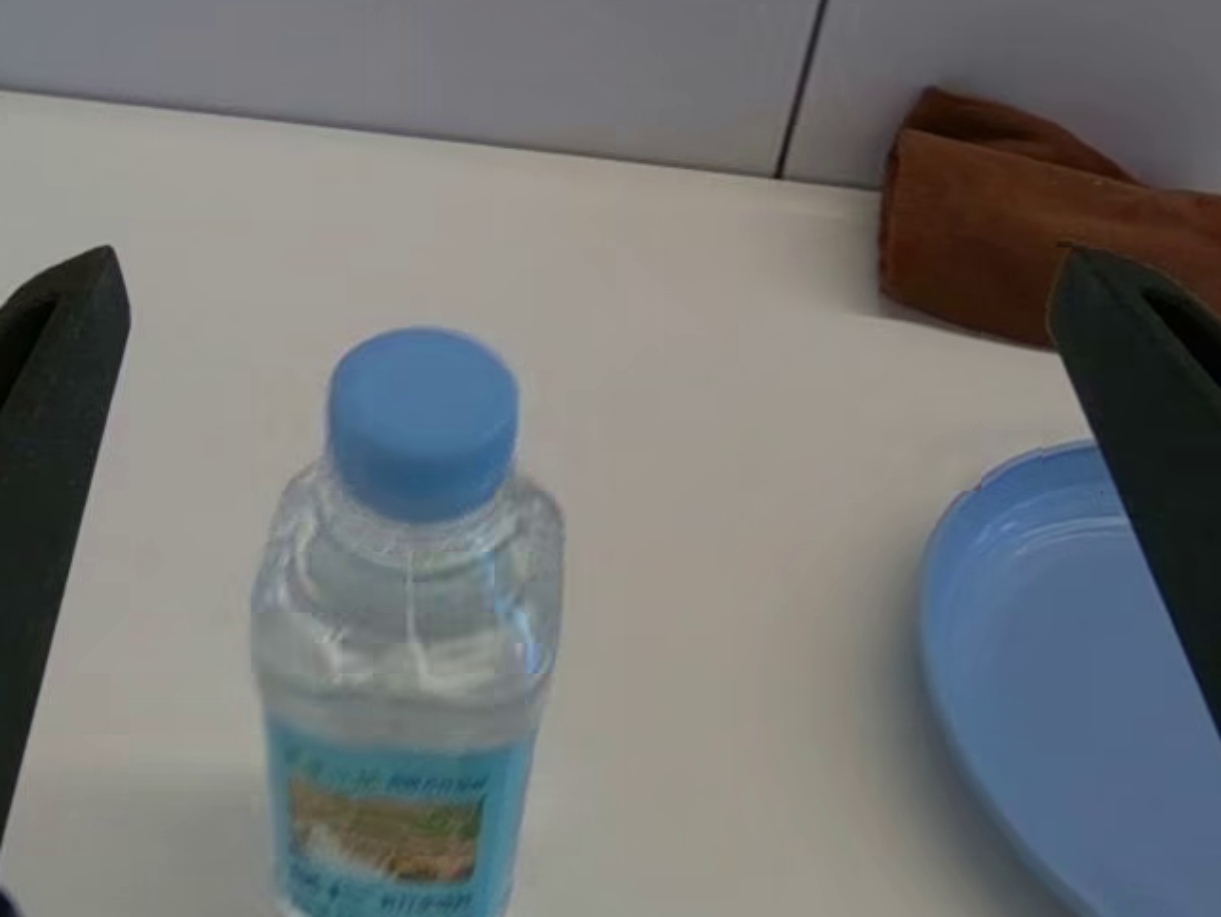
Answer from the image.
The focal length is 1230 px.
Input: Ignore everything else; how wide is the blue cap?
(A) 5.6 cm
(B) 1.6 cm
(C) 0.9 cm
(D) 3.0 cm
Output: D
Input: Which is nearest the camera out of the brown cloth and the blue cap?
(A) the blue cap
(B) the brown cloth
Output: A
